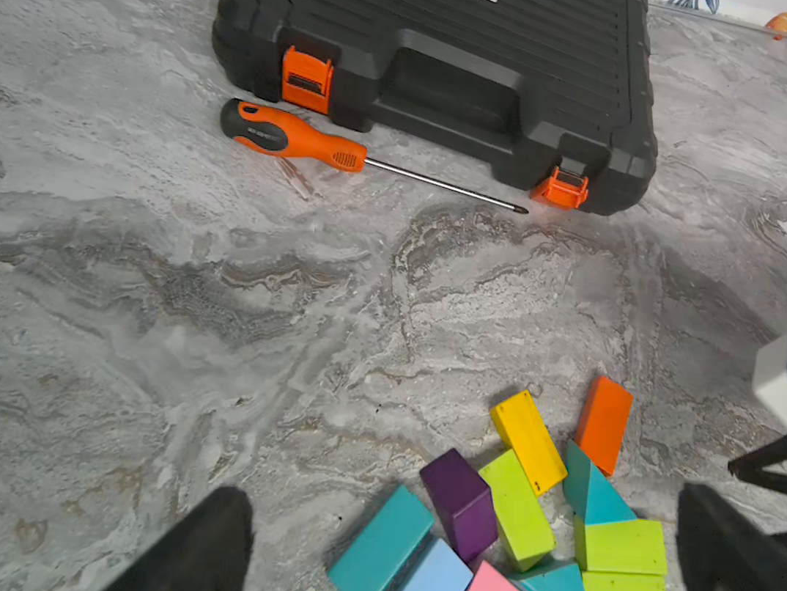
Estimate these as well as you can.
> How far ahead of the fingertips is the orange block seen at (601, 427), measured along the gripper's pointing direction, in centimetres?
Something like 20.0 centimetres.
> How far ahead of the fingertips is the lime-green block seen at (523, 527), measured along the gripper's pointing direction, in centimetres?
Something like 14.2 centimetres.
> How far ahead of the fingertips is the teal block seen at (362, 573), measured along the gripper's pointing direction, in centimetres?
Something like 10.6 centimetres.
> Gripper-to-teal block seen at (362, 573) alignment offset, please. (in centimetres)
Slide 5.9 centimetres left and 19.7 centimetres down.
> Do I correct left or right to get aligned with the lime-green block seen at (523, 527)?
right
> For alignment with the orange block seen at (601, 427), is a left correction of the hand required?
No
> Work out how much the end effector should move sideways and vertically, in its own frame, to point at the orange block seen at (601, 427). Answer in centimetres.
Move 9.9 centimetres right and 19.1 centimetres down.
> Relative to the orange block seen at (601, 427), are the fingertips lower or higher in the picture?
In the picture, the fingertips appear lower than the orange block seen at (601, 427).
